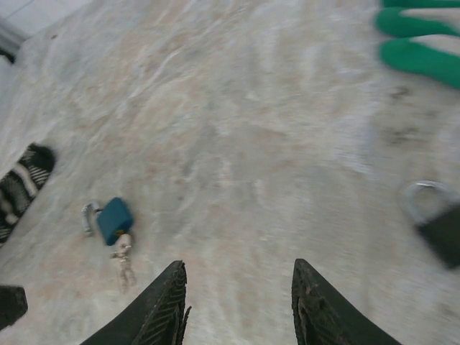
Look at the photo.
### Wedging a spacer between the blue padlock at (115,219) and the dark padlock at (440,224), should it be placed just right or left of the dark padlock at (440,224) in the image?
Left.

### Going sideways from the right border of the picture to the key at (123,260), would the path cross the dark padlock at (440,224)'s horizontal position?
Yes.

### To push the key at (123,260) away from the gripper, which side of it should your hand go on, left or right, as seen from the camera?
Right.

